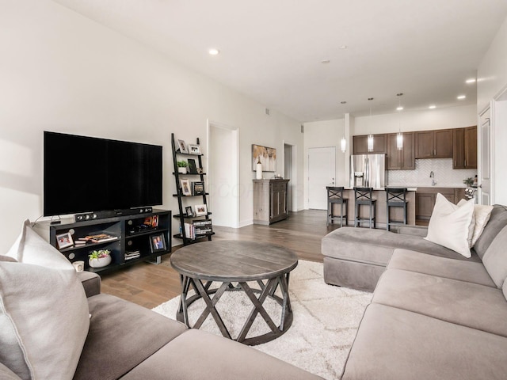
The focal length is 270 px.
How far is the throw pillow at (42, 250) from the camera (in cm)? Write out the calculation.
Edges: (17, 237), (74, 269)
Physical size ≈ 24.8 cm
Apparent size = sqrt((74 - 17)^2 + (269 - 237)^2) = 65 px
Distance = focal length * physical size / apparent size = 270 * 24.8 / 65 = 103.0 cm
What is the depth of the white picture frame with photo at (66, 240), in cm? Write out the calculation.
Edges: (56, 242), (72, 238)
Physical size ≈ 16.2 cm
Apparent size = sqrt((72 - 56)^2 + (242 - 238)^2) = 16 px
Distance = focal length * physical size / apparent size = 270 * 16.2 / 16 = 273.4 cm
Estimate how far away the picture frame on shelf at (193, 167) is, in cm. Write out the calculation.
Edges: (191, 158), (193, 174)
Physical size ≈ 26.6 cm
Apparent size = sqrt((193 - 191)^2 + (174 - 158)^2) = 16 px
Distance = focal length * physical size / apparent size = 270 * 26.6 / 16 = 448.9 cm
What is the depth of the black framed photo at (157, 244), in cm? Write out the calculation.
Edges: (156, 234), (159, 252)
Physical size ≈ 23.5 cm
Apparent size = sqrt((159 - 156)^2 + (252 - 234)^2) = 18 px
Distance = focal length * physical size / apparent size = 270 * 23.5 / 18 = 352.5 cm
